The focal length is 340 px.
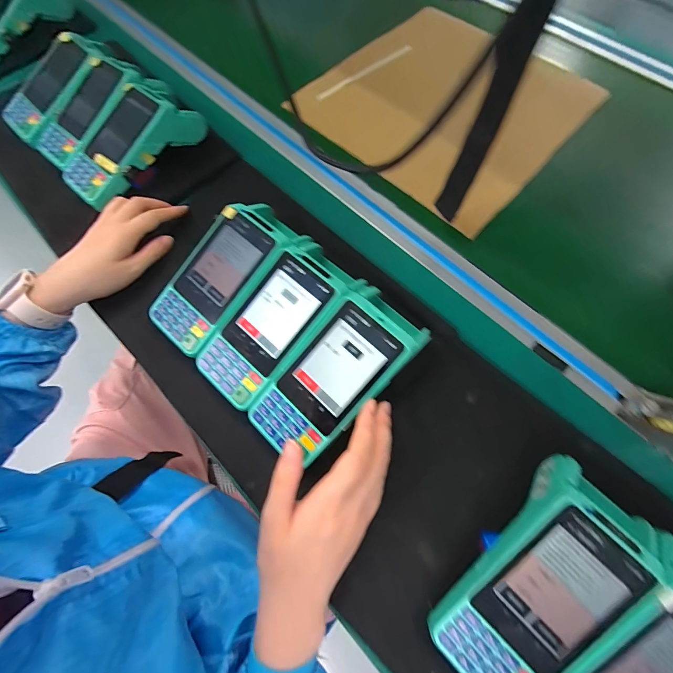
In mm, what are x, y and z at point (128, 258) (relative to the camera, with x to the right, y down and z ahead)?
(-223, -84, 366)

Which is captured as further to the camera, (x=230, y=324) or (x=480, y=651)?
(x=230, y=324)

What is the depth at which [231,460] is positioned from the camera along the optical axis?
1.035 ft

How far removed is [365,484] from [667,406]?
0.293 meters

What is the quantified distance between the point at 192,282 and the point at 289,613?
291mm

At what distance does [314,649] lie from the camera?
23.4 centimetres

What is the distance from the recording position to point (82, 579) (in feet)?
0.695

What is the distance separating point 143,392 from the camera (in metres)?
0.573

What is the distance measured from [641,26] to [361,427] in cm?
37.4

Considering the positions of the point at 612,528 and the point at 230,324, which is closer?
the point at 612,528

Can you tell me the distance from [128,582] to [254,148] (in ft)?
1.700

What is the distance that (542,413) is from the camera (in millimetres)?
304

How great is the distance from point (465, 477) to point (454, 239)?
0.857 feet

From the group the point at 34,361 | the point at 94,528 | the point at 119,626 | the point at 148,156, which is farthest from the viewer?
the point at 148,156

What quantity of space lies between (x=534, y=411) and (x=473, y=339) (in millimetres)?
95

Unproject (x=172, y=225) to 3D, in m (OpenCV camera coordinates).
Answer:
(-0.192, -0.129, 0.399)

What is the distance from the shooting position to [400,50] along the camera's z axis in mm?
521

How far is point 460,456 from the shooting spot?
310 millimetres

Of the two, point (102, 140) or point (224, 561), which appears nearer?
point (224, 561)

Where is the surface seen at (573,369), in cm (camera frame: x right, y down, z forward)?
(23.6, 3.3, 33.9)

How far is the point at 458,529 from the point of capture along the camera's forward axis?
0.935 ft

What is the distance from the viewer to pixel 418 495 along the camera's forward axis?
1.000 ft

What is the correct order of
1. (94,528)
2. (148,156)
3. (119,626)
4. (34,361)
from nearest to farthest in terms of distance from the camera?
(119,626), (94,528), (34,361), (148,156)
